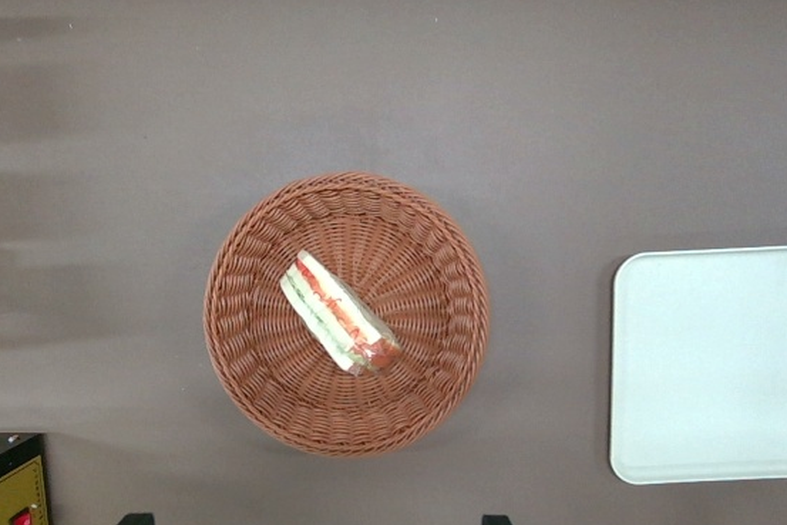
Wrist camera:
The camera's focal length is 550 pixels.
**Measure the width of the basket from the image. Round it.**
Roughly 12 inches

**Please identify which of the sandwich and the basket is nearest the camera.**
The sandwich

